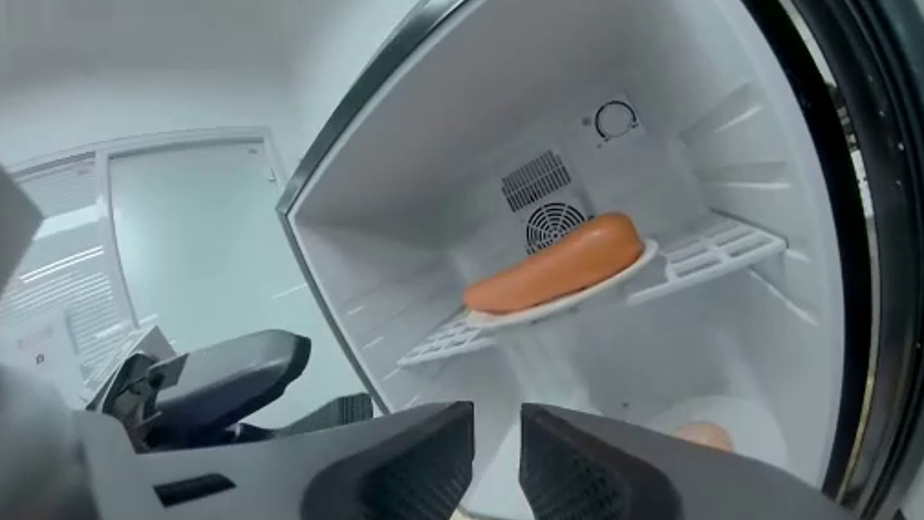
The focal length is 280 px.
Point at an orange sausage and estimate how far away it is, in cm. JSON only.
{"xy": [553, 268], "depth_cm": 19.5}
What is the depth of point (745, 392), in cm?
23.4
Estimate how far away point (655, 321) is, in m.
0.325
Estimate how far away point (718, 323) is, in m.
0.286
